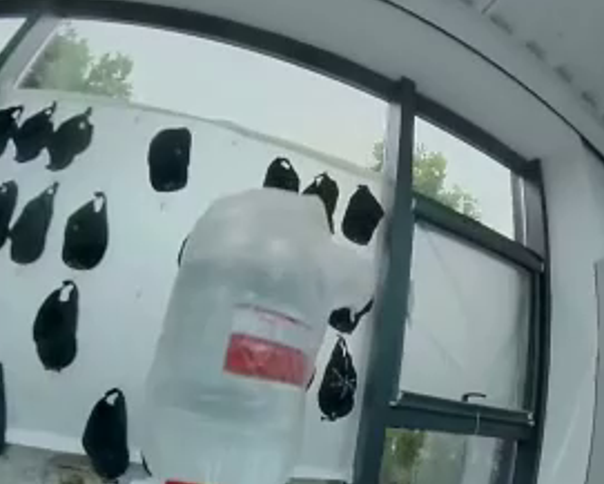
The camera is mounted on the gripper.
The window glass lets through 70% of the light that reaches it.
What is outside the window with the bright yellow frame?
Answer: The window frame is dark grey, not bright yellow, and there are green trees outside it.
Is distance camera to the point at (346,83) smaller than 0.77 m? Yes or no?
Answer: No.
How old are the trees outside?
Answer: I can't tell the age of the trees from this photo.
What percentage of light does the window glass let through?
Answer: The window glass lets through 70% of the light.
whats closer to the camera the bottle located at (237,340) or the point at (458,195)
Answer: bottle located at (237,340)
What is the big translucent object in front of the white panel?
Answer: A plastic bottle
